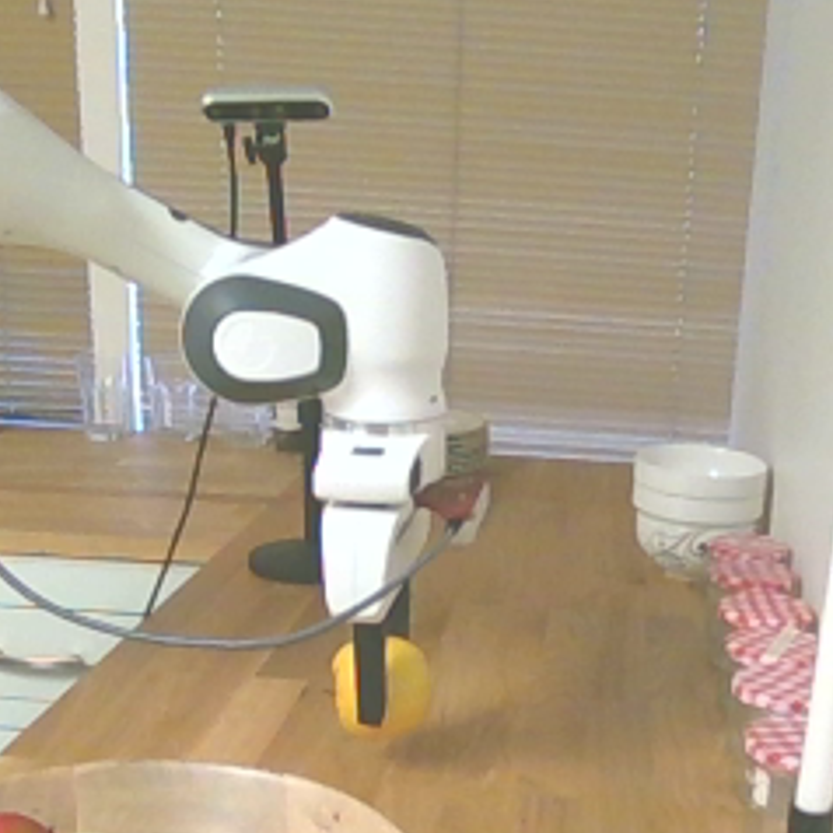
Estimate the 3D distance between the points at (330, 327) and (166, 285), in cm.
17.6
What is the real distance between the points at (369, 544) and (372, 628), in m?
0.087
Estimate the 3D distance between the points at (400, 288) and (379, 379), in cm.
6.1
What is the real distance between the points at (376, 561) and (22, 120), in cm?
35.6
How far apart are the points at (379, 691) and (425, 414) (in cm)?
20.2
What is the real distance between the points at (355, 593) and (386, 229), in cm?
23.5
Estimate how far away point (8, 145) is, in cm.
85.8
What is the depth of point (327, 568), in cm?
89.7
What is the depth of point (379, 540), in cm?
89.0
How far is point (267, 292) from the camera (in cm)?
87.6
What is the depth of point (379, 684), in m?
0.981
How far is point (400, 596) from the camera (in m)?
1.037
